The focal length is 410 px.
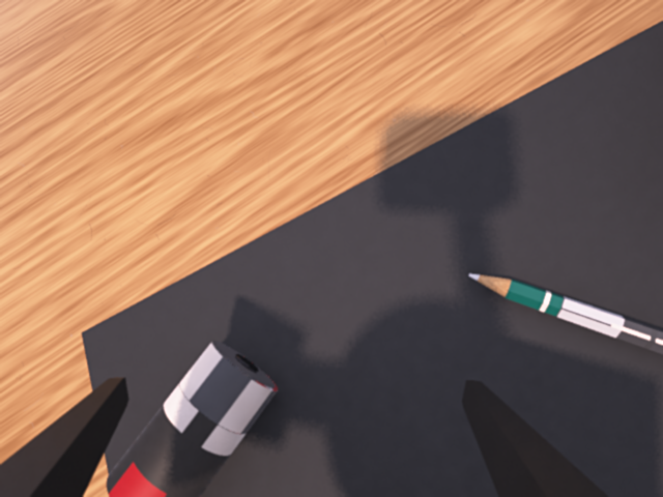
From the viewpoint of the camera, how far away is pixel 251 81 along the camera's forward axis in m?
0.249

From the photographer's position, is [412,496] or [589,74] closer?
[412,496]

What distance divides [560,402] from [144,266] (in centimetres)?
20.1

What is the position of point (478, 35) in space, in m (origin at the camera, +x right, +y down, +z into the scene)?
(0.080, -0.117, 0.226)

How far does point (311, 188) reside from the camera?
21.3cm

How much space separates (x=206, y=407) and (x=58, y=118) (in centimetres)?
23.5

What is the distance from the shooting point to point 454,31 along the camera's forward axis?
0.230 metres

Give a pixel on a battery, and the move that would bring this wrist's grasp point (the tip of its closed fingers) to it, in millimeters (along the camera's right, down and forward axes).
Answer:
(195,428), offset (-39, 22, 25)

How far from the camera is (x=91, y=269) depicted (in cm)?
22.3

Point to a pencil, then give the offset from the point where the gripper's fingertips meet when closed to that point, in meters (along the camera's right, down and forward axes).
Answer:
(576,312), offset (0.102, -0.018, 0.034)

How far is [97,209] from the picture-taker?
0.780 ft

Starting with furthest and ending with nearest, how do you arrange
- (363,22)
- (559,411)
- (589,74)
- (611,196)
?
(363,22), (589,74), (611,196), (559,411)

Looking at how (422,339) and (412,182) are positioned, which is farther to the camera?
(412,182)

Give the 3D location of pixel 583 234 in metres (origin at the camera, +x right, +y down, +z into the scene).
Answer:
(0.107, -0.006, 0.174)

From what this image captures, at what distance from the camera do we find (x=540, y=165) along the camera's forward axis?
0.620 feet

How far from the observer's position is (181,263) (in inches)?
8.37

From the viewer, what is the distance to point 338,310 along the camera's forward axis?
18.4 centimetres

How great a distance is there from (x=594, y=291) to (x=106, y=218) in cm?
24.6

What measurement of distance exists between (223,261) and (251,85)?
0.113 metres
